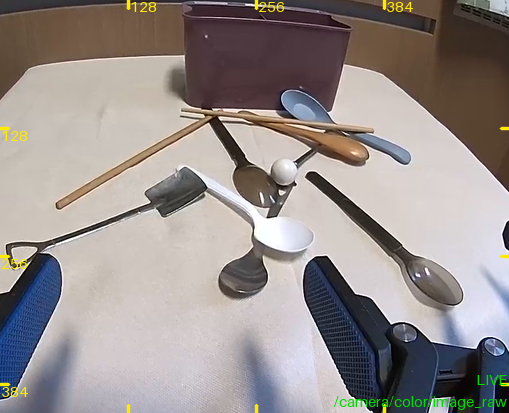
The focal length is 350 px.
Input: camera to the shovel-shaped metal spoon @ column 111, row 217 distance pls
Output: around 9.3 in
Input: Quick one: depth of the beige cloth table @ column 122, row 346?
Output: around 6.6 in
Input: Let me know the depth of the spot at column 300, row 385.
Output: around 6.6 in
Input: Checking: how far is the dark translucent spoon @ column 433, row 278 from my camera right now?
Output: around 8.8 in
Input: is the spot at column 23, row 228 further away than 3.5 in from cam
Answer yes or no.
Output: yes
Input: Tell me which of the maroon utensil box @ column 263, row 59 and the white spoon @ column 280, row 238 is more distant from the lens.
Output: the maroon utensil box
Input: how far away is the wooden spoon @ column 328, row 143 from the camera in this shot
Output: around 13.2 in
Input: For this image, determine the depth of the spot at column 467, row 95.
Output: around 25.9 in
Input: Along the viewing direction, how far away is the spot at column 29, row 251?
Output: around 7.8 in
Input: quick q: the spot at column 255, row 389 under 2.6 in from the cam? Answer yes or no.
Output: no
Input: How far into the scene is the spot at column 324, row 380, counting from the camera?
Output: around 6.7 in
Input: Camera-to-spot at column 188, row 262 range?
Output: around 8.7 in
